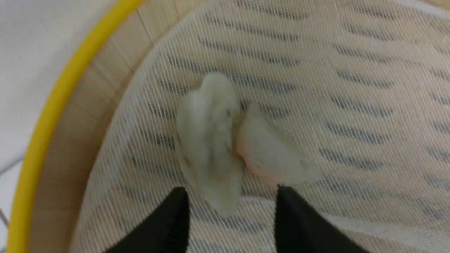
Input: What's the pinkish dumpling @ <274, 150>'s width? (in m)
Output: 0.025 meters
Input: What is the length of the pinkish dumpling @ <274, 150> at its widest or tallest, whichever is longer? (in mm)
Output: 38 millimeters
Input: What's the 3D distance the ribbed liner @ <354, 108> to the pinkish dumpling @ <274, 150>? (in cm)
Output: 4.7 centimeters
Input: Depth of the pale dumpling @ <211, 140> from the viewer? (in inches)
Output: 5.7 inches
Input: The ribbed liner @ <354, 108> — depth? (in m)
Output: 0.155 meters
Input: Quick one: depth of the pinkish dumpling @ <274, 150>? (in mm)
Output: 144 millimeters
